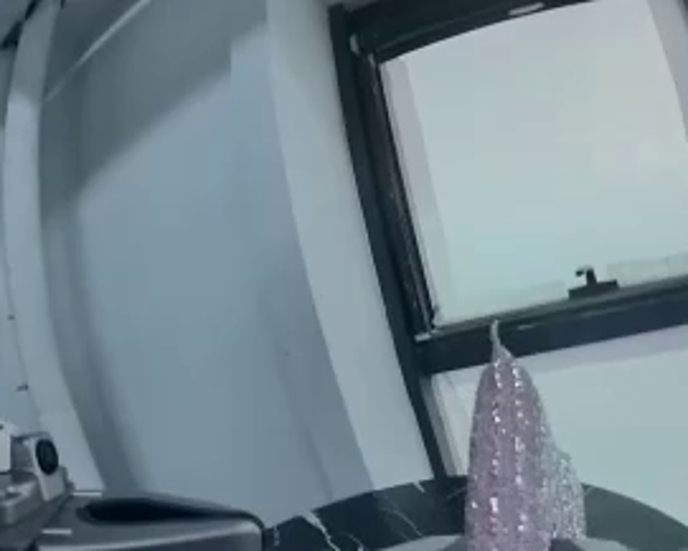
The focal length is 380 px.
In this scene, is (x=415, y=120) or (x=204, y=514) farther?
(x=415, y=120)

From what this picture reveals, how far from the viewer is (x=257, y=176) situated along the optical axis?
28.54 inches

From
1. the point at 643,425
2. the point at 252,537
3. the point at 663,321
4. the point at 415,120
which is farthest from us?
the point at 415,120

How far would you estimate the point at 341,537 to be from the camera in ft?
1.669

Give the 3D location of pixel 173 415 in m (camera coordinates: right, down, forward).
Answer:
(-0.404, 0.296, 0.891)

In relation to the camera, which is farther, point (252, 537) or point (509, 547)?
point (252, 537)

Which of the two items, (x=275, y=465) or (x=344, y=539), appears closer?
(x=344, y=539)

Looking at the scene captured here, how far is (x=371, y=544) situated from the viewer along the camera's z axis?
460 mm

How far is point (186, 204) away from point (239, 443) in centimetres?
48.3

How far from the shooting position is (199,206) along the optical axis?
32.02 inches

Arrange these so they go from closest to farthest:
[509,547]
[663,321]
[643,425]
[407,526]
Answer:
1. [509,547]
2. [407,526]
3. [663,321]
4. [643,425]

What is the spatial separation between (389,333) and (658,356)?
0.634 meters

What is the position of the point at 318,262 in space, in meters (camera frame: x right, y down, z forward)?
(-0.044, -0.022, 0.709)

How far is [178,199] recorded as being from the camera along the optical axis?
84.6 cm

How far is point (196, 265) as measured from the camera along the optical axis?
0.820m

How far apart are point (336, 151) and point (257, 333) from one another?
0.410 metres

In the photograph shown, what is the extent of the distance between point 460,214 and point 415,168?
165 millimetres

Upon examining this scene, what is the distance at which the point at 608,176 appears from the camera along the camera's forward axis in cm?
72.5

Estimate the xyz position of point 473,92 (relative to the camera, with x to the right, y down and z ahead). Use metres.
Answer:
(0.278, -0.454, 0.880)

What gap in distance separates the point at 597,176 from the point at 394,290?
537 mm

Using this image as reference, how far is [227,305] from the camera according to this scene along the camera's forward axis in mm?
780

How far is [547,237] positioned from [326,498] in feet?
2.421

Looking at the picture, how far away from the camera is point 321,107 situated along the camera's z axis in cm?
84.7
